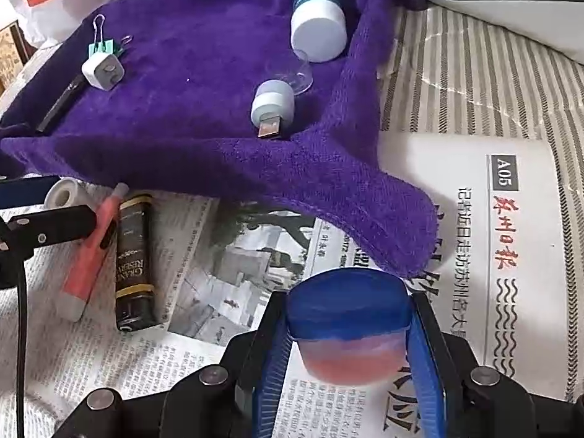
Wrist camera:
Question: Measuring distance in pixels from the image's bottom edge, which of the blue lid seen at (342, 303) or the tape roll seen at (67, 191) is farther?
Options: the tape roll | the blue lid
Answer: the tape roll

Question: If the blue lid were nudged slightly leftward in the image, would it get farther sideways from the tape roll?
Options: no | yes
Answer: no

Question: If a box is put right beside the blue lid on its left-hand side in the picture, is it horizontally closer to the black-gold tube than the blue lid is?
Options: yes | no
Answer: yes

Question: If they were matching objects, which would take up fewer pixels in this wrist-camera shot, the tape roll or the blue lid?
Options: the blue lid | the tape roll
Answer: the tape roll

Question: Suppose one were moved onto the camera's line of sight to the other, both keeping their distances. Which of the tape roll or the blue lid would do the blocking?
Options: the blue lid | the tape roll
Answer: the blue lid

